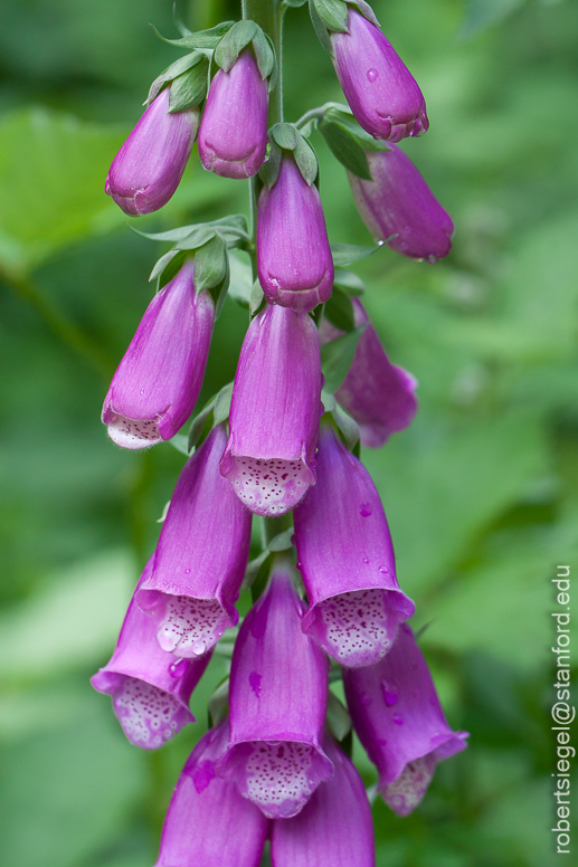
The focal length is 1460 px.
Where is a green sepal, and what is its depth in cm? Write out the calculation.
Position in the image: (199, 37)
Edges: (159, 38), (229, 29)
Span in pixels = sqrt((229 - 159)^2 + (38 - 29)^2) = 71 px
True span: about 1.3 cm
Depth = focal length * true span / span in pixels = 1460 * 1.3 / 71 = 26.7 cm
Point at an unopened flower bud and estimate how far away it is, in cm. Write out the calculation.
Position in the image: (162, 365)
Edges: (129, 446), (191, 263)
Span in pixels = sqrt((191 - 129)^2 + (446 - 263)^2) = 193 px
True span: about 3.6 cm
Depth = focal length * true span / span in pixels = 1460 * 3.6 / 193 = 27.2 cm
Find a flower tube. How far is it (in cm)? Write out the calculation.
Position in the image: (277, 704)
Edges: (275, 818), (277, 561)
Span in pixels = sqrt((277 - 275)^2 + (818 - 561)^2) = 257 px
True span: about 4.8 cm
Depth = focal length * true span / span in pixels = 1460 * 4.8 / 257 = 27.3 cm
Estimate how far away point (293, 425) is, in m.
0.260
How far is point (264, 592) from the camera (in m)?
0.284
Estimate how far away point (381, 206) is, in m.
0.292
